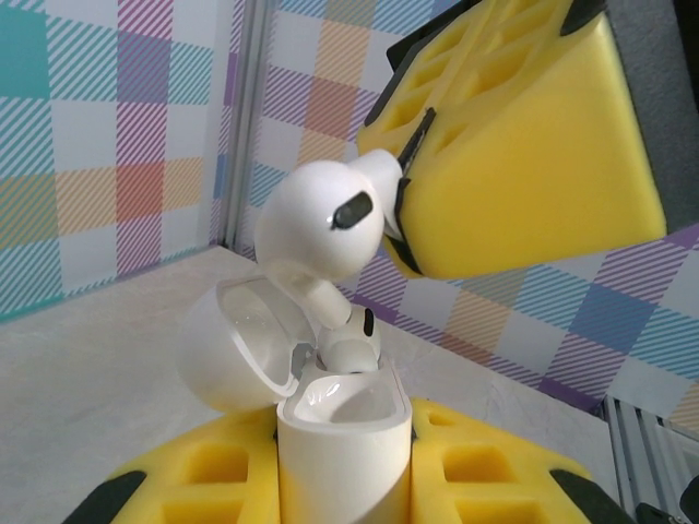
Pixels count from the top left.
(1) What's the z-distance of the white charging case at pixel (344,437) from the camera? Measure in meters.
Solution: 0.057 m
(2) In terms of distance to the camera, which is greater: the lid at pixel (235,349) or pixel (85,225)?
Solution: pixel (85,225)
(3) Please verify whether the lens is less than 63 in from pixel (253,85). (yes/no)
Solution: yes
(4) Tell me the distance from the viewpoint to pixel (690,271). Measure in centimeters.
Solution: 57.2 cm
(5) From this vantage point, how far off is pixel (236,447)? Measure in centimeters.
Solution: 6.7 cm
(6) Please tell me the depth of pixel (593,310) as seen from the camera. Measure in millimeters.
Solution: 639 mm
